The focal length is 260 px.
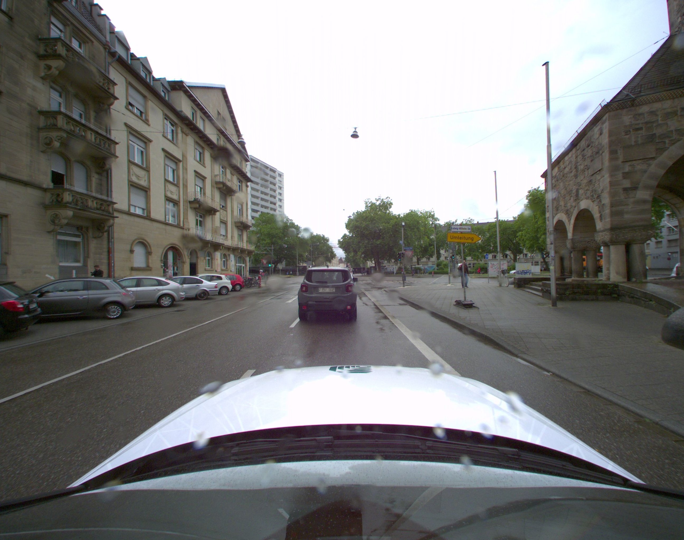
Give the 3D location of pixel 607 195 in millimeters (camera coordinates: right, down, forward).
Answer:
(9152, -2548, 9000)

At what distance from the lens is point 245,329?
22.6ft

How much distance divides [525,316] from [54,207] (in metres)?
20.4

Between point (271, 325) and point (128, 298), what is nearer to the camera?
point (271, 325)

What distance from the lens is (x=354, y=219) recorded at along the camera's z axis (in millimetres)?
71022

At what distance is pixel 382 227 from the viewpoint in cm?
6181

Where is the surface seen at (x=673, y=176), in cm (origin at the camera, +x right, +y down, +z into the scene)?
(1486, -414, 1163)

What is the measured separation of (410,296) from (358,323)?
23.8 ft

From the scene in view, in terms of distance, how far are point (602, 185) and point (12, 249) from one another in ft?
79.1

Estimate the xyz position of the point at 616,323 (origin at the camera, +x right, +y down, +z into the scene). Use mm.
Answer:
(6050, 1219, 5738)

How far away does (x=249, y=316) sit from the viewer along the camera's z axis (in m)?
9.15

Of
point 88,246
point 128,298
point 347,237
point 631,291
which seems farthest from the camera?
point 347,237

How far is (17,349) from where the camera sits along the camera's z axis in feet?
19.8

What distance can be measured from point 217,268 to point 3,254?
18.2 meters

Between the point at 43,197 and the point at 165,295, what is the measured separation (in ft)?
25.1

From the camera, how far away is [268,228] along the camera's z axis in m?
79.9

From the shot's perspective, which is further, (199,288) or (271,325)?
(199,288)

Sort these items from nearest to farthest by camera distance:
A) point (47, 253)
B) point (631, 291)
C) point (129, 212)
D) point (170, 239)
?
point (631, 291)
point (47, 253)
point (129, 212)
point (170, 239)

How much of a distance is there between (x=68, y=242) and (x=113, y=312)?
9.04m

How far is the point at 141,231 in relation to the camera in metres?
18.5

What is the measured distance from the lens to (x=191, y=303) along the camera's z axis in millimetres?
14163

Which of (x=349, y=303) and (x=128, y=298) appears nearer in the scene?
(x=349, y=303)

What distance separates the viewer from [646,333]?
488 cm
